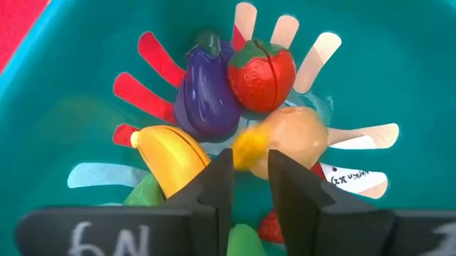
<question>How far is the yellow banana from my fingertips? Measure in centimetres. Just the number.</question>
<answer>5</answer>
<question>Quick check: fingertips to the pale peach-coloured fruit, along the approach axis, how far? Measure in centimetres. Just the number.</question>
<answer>3</answer>
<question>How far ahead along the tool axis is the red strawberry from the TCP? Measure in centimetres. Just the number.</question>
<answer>5</answer>
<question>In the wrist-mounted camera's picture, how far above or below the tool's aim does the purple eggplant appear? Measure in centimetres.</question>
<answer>up: 2</answer>
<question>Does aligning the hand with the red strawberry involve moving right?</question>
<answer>Yes.</answer>
